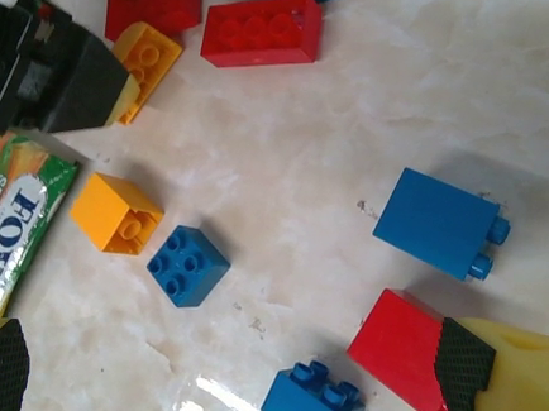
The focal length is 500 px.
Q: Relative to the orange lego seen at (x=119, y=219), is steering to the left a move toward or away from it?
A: Toward
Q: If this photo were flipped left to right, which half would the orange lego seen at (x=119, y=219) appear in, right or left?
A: Right
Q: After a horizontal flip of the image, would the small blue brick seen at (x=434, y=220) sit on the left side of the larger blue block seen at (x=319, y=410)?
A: Yes
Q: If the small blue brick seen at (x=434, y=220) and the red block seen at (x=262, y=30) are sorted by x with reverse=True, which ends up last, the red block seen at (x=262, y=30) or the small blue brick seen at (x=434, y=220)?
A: The red block
